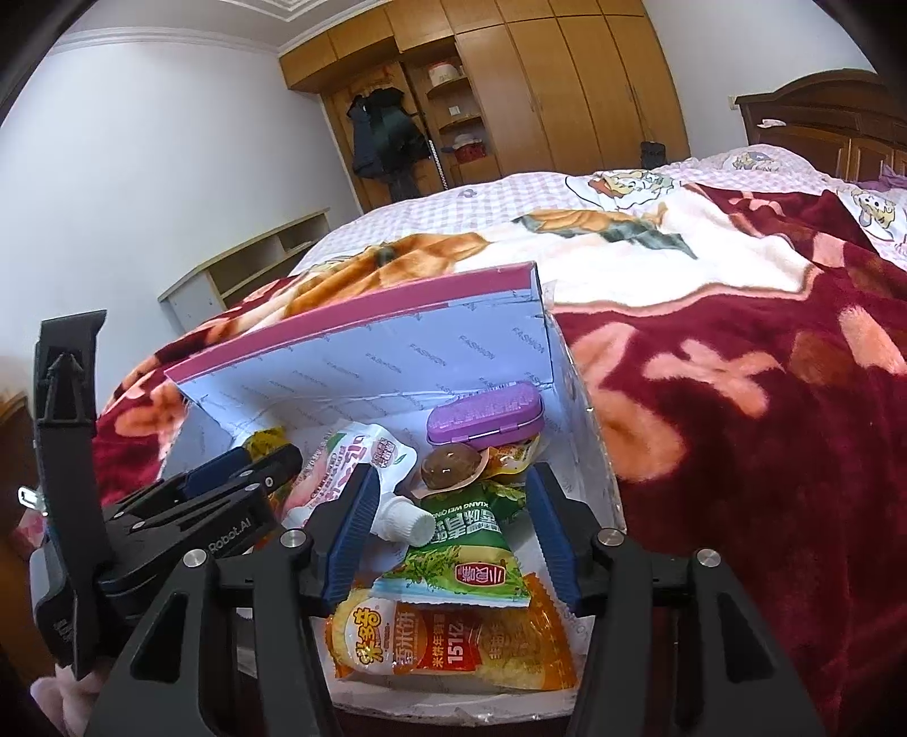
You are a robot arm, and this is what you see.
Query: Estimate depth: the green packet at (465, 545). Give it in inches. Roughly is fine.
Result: 4 inches
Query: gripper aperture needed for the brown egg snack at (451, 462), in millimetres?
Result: 30 millimetres
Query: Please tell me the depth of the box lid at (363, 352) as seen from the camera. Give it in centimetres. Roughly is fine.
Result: 19 centimetres
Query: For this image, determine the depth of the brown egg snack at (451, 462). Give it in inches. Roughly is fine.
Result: 6 inches
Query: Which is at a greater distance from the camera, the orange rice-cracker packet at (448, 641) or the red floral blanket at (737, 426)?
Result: the red floral blanket
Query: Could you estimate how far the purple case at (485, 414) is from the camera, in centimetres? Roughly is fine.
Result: 16 centimetres
